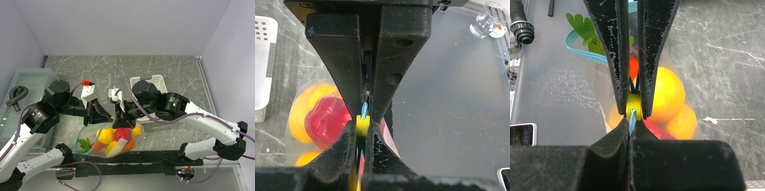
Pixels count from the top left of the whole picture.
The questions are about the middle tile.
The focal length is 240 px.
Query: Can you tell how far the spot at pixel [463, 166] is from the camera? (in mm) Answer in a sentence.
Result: From the lens, the spot at pixel [463, 166] is about 561 mm away.
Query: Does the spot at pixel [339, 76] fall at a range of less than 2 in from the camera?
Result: nope
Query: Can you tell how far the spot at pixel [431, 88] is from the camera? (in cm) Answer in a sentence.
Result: The range from the camera to the spot at pixel [431, 88] is 64.2 cm.
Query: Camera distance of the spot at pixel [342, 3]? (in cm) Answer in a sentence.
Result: From the lens, the spot at pixel [342, 3] is about 9.6 cm away.
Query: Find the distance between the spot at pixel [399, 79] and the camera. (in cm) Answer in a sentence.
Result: The spot at pixel [399, 79] lies at roughly 13.5 cm from the camera.
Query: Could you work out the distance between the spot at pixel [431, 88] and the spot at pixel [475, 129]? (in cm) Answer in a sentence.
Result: Going straight from the spot at pixel [431, 88] to the spot at pixel [475, 129] covers 15.3 cm.
